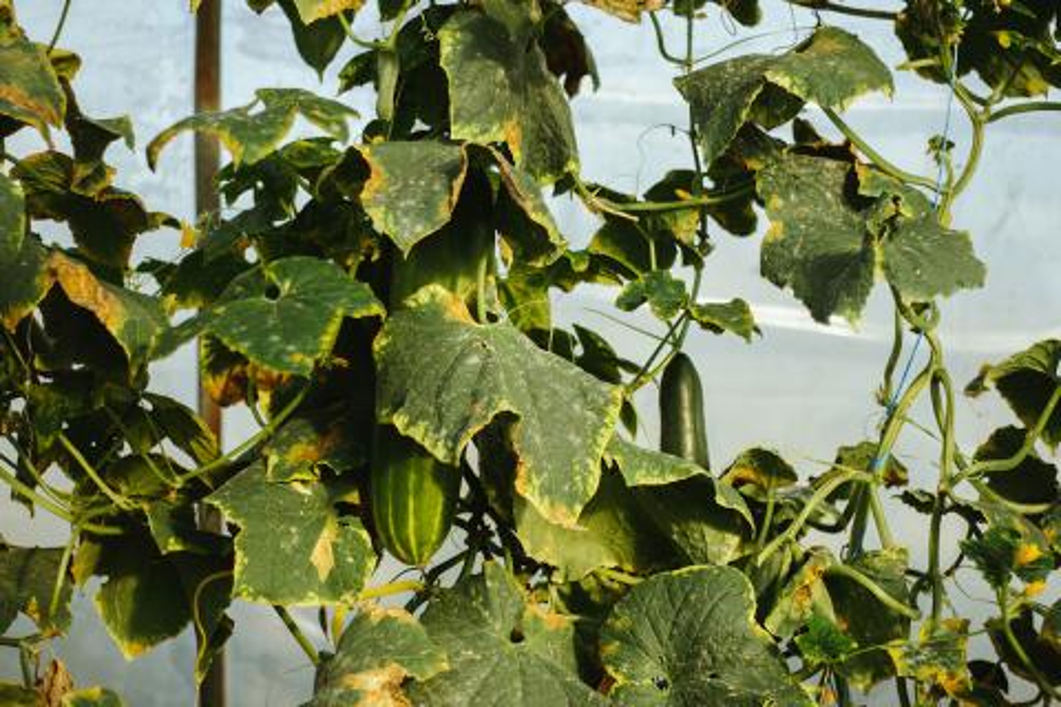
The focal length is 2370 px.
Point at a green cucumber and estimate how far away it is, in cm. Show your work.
Position in the image: (410, 498)
Opposite edges: (392, 427), (425, 564)
Size in the image = √((425 − 392)² + (564 − 427)²) = 141 px
Physical size ≈ 9.6 cm
Depth = focal length × physical size / size in the image = 2370 × 9.6 / 141 = 161.4 cm
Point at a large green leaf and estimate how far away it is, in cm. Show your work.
Position in the image: (487, 387)
Opposite edges: (383, 328), (600, 471)
Size in the image = √((600 − 383)² + (471 − 328)²) = 260 px
Physical size ≈ 16.8 cm
Depth = focal length × physical size / size in the image = 2370 × 16.8 / 260 = 153.1 cm
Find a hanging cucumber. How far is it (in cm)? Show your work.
Position in the image: (396, 456)
Opposite edges: (401, 557), (471, 173)
Size in the image = √((471 − 401)² + (557 − 173)²) = 390 px
Physical size ≈ 26.8 cm
Depth = focal length × physical size / size in the image = 2370 × 26.8 / 390 = 162.9 cm
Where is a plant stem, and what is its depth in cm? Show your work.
Position in the image: (248, 440)
Opposite edges: (182, 482), (308, 392)
Size in the image = √((308 − 182)² + (482 − 392)²) = 155 px
Physical size ≈ 10.9 cm
Depth = focal length × physical size / size in the image = 2370 × 10.9 / 155 = 166.7 cm
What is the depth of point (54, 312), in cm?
177.8
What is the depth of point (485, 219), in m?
1.644
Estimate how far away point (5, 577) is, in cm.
178.8
